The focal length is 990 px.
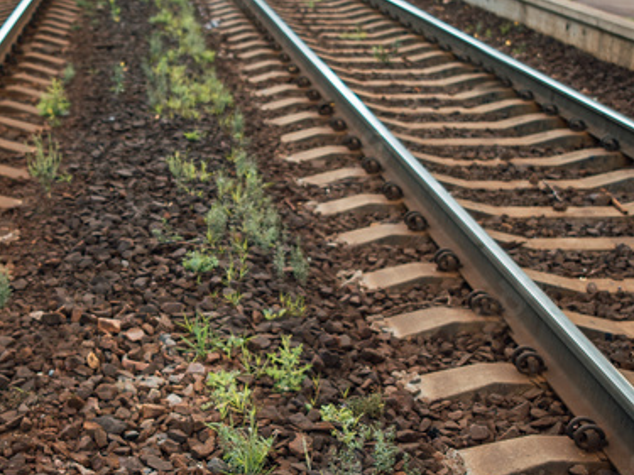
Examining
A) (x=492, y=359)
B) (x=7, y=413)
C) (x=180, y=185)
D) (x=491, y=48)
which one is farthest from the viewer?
(x=491, y=48)

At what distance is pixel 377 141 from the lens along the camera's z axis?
6840 mm

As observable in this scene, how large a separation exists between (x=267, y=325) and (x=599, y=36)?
306 inches

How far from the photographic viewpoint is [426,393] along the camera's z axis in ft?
13.3

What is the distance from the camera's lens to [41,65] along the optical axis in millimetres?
9234

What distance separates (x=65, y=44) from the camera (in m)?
10.3

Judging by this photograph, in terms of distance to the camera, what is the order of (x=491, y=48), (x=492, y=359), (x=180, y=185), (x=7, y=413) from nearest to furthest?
(x=7, y=413) → (x=492, y=359) → (x=180, y=185) → (x=491, y=48)

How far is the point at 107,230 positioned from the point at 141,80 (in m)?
3.84

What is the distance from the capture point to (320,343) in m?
4.32

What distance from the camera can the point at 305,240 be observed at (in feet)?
18.2

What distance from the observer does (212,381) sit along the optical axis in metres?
3.94

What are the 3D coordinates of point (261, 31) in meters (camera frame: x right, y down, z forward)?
(-0.65, -2.35, 11.28)

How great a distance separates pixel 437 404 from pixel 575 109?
460 centimetres

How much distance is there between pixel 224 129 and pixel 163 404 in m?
3.99

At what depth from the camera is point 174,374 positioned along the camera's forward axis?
13.2 ft

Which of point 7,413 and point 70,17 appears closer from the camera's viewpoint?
point 7,413

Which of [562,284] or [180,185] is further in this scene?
[180,185]

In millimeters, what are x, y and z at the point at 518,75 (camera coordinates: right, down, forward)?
(1718, -1422, 8991)

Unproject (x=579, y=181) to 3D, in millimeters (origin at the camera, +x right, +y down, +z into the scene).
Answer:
(1672, -367, 6776)

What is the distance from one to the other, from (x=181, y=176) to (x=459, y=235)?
6.33ft

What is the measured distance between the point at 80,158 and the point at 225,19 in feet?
19.3

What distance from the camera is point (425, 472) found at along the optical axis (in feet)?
11.7

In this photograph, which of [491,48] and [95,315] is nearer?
[95,315]
